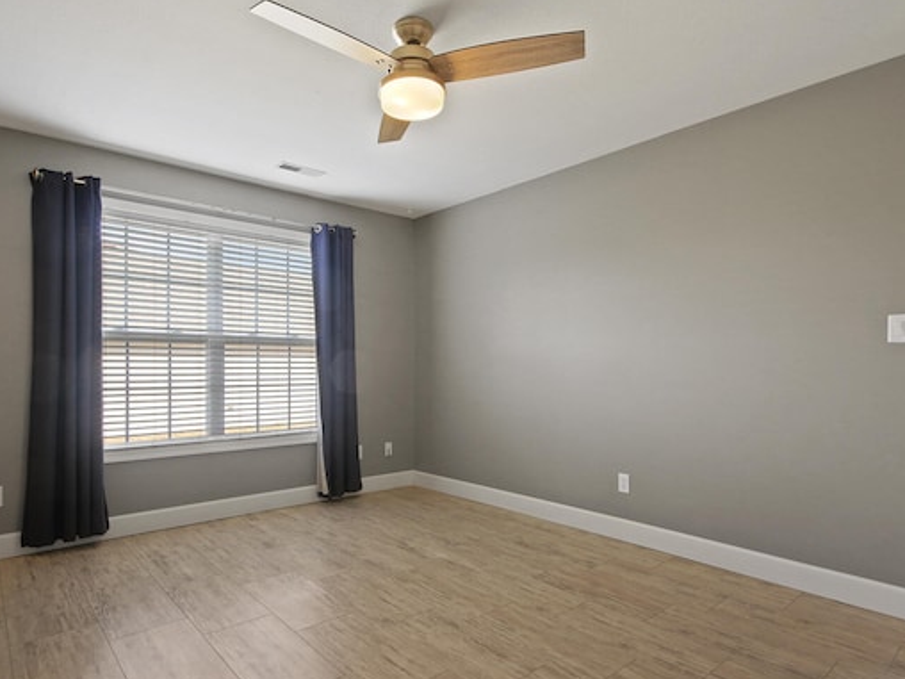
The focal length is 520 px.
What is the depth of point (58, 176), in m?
3.22
